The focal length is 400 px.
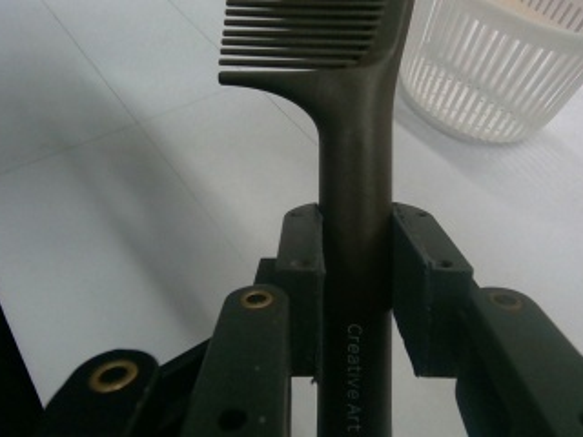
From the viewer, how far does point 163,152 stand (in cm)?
26.4

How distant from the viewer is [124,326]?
0.650 ft

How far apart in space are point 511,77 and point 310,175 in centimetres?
14.2

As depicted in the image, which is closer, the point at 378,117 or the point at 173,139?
the point at 378,117

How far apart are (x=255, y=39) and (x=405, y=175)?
200 millimetres

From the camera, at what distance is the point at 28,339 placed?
192 millimetres

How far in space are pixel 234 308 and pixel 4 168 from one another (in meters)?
0.245

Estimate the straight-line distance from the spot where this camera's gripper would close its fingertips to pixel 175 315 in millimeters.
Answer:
125

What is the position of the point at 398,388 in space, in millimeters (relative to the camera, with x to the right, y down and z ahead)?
(52, 83, 189)

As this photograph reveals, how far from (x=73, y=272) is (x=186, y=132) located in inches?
4.55

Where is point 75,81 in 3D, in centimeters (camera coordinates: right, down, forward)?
(-15.5, -10.0, 29.6)

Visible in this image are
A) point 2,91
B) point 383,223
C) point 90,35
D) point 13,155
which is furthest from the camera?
point 90,35

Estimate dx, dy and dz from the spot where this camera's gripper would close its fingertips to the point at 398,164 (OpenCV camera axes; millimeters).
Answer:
(59, -44, 162)

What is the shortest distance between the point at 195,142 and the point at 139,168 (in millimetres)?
40

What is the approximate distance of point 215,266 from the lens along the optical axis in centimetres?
22.0

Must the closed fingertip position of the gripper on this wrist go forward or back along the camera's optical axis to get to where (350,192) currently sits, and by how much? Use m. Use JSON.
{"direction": "back", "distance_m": 0.027}

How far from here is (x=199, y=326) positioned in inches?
7.89

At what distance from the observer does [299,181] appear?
0.259 m

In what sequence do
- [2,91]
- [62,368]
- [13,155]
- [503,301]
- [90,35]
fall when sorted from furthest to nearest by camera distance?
[90,35] → [2,91] → [13,155] → [62,368] → [503,301]

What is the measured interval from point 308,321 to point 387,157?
0.130 feet

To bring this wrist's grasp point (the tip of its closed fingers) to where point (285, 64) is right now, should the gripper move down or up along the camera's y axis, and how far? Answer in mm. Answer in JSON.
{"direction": "up", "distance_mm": 40}

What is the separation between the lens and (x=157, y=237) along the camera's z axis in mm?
227

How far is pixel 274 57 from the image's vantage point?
3.47 inches

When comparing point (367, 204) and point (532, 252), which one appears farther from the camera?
point (532, 252)

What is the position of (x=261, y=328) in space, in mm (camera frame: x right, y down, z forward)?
(-5, 17, 63)

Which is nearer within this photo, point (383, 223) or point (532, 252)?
point (383, 223)

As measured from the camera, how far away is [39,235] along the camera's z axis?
22.3cm
